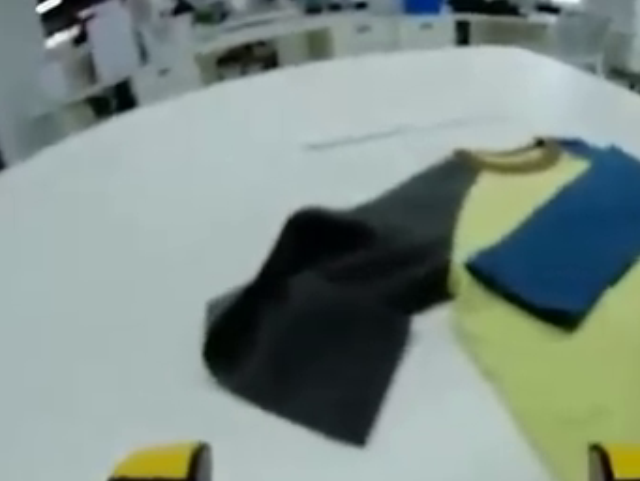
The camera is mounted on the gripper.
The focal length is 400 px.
Please report the distance between the lens and the round white worktop located at (62, 327). (in inches) No need to be exact. Don't use digits.
Twelve inches
Which is further into the scene, the spot at (535, 190) or the spot at (462, 143)?
The spot at (462, 143)
Which one is farther, camera-wise: the spot at (539, 2) or the spot at (625, 217)?
The spot at (539, 2)
Work out which of the spot at (363, 245) and the spot at (622, 53) is closer to the camera.
The spot at (363, 245)
Distance, the spot at (539, 2) to the round white worktop located at (62, 327)? (in inches) No need to be exact. Don't use digits.
One hundred eighty-two inches
